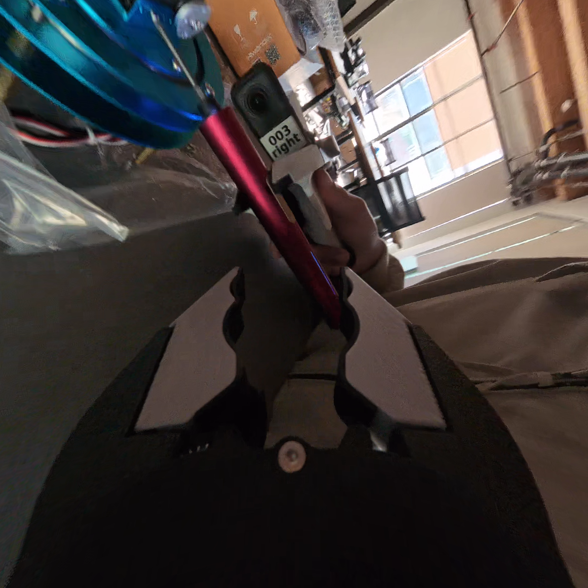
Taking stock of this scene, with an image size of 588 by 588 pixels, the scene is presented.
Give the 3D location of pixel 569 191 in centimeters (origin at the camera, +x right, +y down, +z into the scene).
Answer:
(435.4, -162.3, 397.5)

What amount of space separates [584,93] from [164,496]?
5282 mm

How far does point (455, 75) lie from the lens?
185.30 inches

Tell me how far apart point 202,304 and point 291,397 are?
153 millimetres

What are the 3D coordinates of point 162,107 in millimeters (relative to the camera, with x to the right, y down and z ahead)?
(-57, -81, 110)

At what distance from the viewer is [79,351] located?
0.120 m

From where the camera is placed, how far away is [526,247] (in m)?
3.463

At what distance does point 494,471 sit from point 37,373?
0.518 feet

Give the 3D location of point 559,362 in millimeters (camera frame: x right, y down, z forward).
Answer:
(178, 46, 170)

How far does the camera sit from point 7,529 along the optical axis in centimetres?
8.9

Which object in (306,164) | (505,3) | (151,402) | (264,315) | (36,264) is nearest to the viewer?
(151,402)

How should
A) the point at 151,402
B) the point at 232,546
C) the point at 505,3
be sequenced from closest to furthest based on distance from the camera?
the point at 232,546, the point at 151,402, the point at 505,3

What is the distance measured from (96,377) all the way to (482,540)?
15.0 cm

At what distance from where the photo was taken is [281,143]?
0.851 feet

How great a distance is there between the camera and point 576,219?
3.362m

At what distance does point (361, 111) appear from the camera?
11.206ft

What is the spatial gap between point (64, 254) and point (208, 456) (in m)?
0.133

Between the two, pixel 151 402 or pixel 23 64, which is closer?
pixel 151 402

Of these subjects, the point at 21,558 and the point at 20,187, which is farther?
the point at 20,187

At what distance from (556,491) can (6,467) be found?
0.240 m

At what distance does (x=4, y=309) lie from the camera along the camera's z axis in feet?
0.341

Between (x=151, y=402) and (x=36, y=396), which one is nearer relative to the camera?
(x=151, y=402)

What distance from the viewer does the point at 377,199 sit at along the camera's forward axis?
2.113 meters
